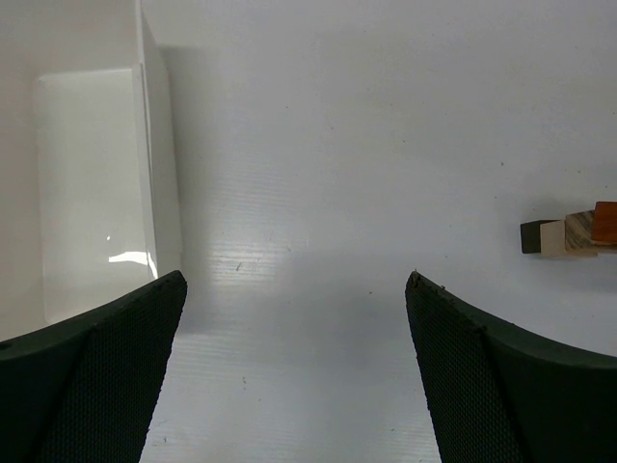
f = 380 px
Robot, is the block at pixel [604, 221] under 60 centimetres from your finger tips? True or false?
True.
